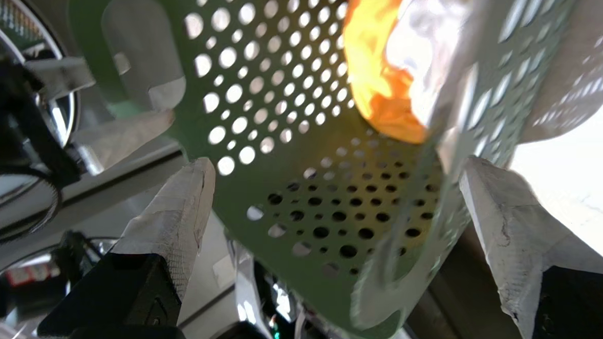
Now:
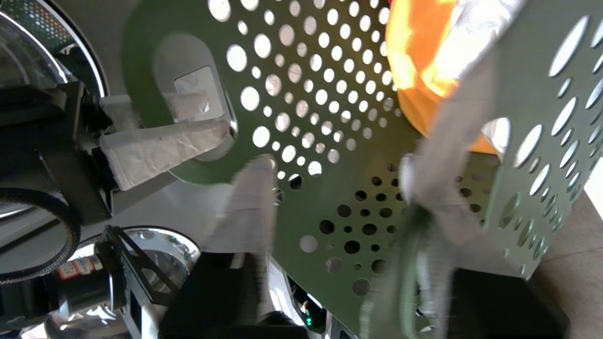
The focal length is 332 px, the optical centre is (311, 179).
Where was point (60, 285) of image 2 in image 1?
[9, 291]
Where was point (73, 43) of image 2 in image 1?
[44, 43]
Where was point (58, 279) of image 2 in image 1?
[7, 286]
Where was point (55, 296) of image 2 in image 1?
[2, 303]
